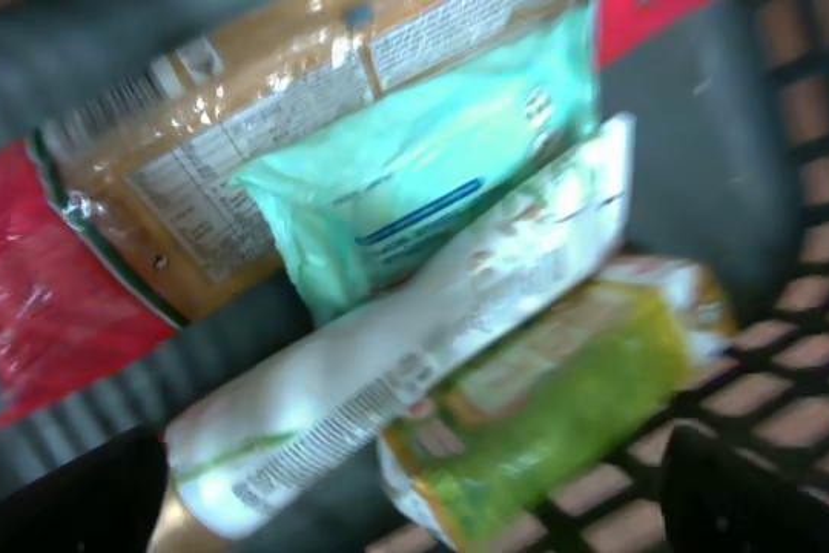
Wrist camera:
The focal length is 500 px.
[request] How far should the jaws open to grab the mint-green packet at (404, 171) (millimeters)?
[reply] About 51 millimeters.
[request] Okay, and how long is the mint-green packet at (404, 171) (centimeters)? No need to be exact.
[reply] My estimate is 13 centimeters.
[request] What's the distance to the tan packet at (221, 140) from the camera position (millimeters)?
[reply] I'd say 158 millimeters.
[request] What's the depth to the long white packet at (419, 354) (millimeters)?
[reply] Estimated at 166 millimeters.
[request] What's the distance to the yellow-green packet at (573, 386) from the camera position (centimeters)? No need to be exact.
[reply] The yellow-green packet at (573, 386) sits about 18 centimeters away.
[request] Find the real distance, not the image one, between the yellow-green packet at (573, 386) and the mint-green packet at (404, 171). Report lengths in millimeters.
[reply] Estimated: 95 millimeters.
